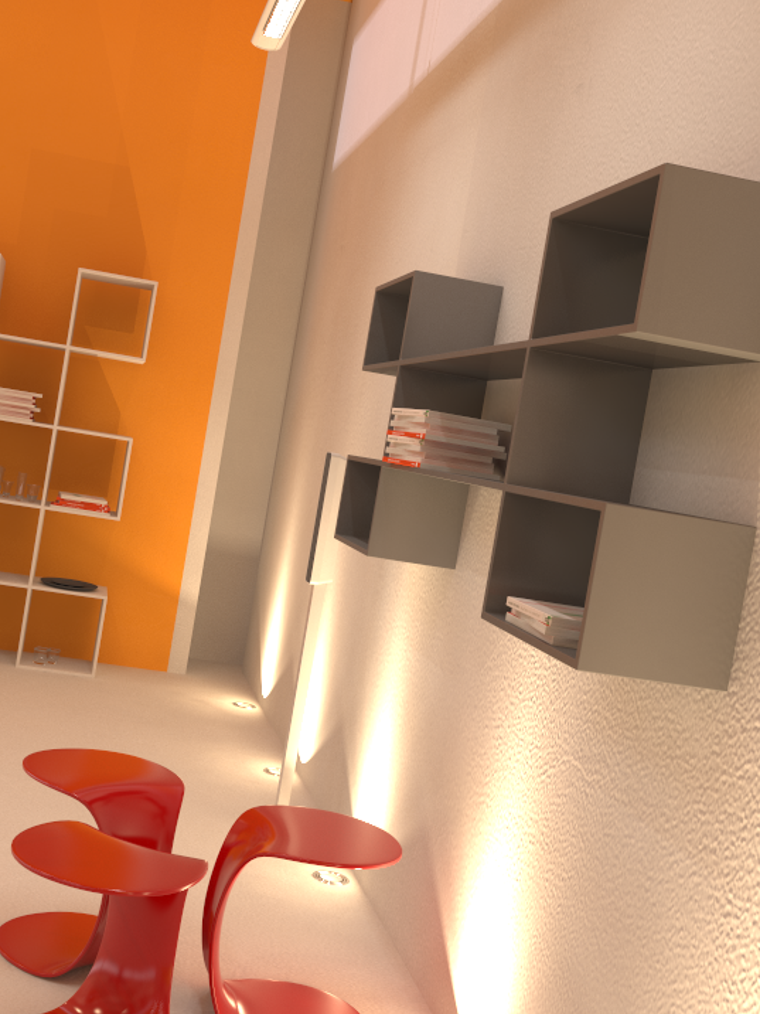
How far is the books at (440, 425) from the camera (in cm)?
321.6
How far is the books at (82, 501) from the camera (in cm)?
633.3
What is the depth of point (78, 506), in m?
6.325
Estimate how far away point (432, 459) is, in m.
3.220
